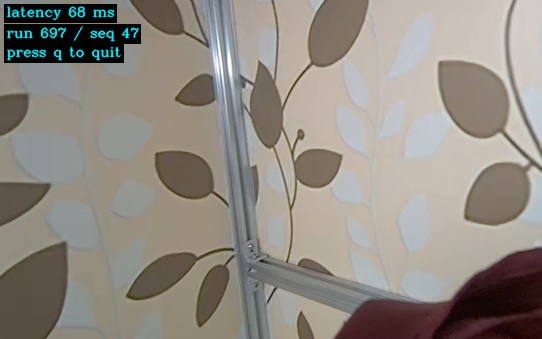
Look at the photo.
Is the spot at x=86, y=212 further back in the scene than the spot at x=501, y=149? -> Yes.
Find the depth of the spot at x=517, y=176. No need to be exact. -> The depth is 40cm.
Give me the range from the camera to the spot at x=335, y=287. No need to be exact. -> The spot at x=335, y=287 sits about 64cm away.
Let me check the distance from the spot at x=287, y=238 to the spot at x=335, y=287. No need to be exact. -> Roughly 13cm.
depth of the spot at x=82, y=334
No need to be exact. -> It's roughly 68cm from the lens.
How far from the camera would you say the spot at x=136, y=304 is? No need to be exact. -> About 73cm.
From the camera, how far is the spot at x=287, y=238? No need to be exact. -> It's about 73cm away.
